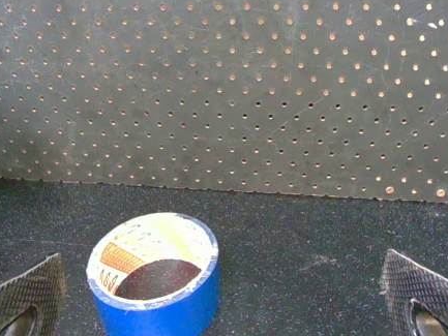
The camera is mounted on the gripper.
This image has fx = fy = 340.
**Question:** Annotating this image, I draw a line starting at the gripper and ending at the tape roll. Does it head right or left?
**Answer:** left

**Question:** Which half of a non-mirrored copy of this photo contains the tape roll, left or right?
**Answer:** left

